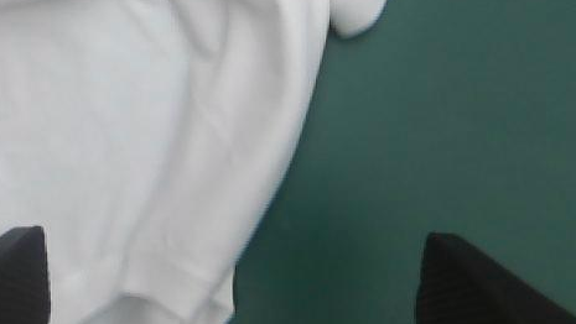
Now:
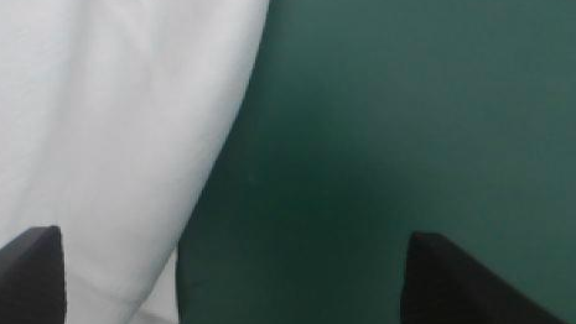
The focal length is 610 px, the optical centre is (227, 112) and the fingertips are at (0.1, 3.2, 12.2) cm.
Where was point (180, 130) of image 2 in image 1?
[247, 188]
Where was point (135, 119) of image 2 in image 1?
[217, 181]
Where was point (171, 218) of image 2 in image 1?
[240, 238]
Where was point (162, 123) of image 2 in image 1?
[236, 183]
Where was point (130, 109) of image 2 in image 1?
[214, 175]
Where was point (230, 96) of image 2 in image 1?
[281, 168]
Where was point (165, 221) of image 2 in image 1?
[236, 240]
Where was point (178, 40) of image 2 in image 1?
[249, 136]
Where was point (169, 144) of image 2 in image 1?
[240, 195]
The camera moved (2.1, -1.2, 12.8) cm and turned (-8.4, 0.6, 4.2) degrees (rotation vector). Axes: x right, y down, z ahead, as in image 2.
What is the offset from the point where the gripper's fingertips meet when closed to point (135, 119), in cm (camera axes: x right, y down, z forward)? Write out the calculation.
Same point in image 1: (217, 181)
Lens distortion: small
With the camera's turn undone = (217, 181) rotated by (8.4, -0.6, -4.2) degrees = (212, 92)
Disparity in x = 212 - 135 = 77 px
Pixels from centre = 212 - 227 = -15 px
Depth = (focal length * move right - pixels from centre * move ahead) / disparity = (610 * 2.1 - (-15) * 12.8) / 77 = (1281 - (-192)) / 77 = 1473 / 77 = 19.1 cm
Right of the camera = (x - centre x) * depth / focal length = (135 - 227) * 19.1 / 610 = -2.9 cm
Down from the camera = (y - centre y) * depth / focal length = (119 - 112) * 19.1 / 610 = 0.2 cm
From the fingertips = (right, down, depth) - fingertips = (-2.9, 0.2, 19.1) - (0.1, 3.2, 12.2) = (-3.0, -3.0, 6.9) cm
Is that point where the fingertips would close? no
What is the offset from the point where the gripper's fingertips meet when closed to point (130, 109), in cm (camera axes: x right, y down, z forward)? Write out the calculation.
Same point in image 1: (214, 175)
Lens distortion: small
With the camera's turn undone = (214, 175) rotated by (8.4, -0.6, -4.2) degrees = (209, 86)
Disparity in x = 209 - 130 = 79 px
Pixels from centre = 209 - 227 = -18 px
Depth = (focal length * move right - pixels from centre * move ahead) / disparity = (610 * 2.1 - (-18) * 12.8) / 79 = (1281 - (-230.4)) / 79 = 1511.4 / 79 = 19.1 cm
Right of the camera = (x - centre x) * depth / focal length = (130 - 227) * 19.1 / 610 = -3.0 cm
Down from the camera = (y - centre y) * depth / focal length = (109 - 112) * 19.1 / 610 = -0.1 cm
From the fingertips = (right, down, depth) - fingertips = (-3.0, -0.1, 19.1) - (0.1, 3.2, 12.2) = (-3.1, -3.3, 6.9) cm
Is that point where the fingertips would close? no
